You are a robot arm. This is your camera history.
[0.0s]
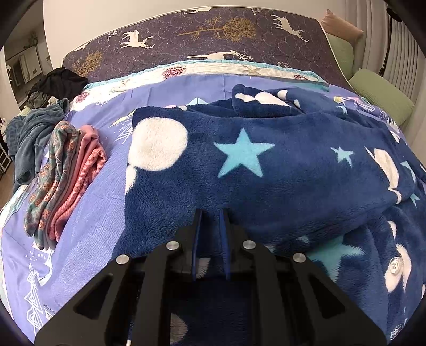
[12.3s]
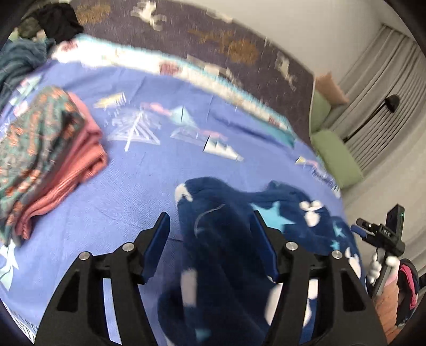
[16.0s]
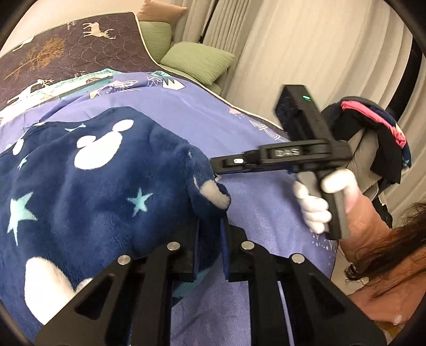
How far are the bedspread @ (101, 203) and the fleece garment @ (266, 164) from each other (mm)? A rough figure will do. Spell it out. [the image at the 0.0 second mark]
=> One hundred seventy-one millimetres.
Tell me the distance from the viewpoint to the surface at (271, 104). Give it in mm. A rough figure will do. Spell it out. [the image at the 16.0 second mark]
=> One thousand fifty millimetres.
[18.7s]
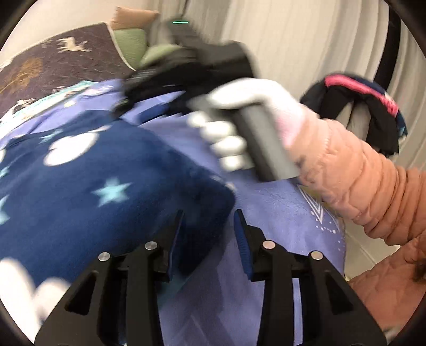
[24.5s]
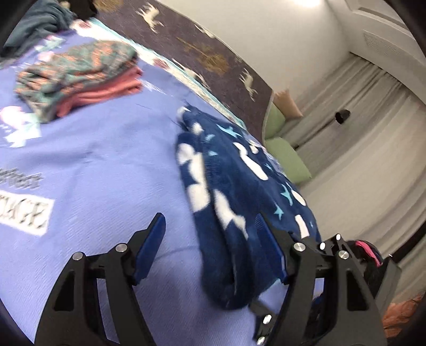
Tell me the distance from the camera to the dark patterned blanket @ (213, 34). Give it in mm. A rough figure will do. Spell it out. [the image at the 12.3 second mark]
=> Six hundred ninety-five millimetres.
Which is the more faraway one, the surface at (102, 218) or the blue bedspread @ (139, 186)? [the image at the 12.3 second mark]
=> The blue bedspread @ (139, 186).
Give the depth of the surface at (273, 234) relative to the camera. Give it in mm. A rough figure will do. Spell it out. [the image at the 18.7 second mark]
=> One hundred fifty-one millimetres.
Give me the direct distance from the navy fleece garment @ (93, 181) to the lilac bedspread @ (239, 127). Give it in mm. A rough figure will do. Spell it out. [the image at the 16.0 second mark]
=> Three hundred eighty-seven millimetres.
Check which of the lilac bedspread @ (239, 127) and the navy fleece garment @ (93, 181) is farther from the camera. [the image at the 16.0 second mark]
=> The lilac bedspread.
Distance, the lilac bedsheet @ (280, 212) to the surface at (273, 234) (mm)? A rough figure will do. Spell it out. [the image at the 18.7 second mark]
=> Thirty-four millimetres.
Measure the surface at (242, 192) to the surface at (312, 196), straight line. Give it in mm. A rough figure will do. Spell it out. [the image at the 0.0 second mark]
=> Fifty-six millimetres.
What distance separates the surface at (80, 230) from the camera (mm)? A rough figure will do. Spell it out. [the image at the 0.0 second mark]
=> One hundred thirty-one millimetres.
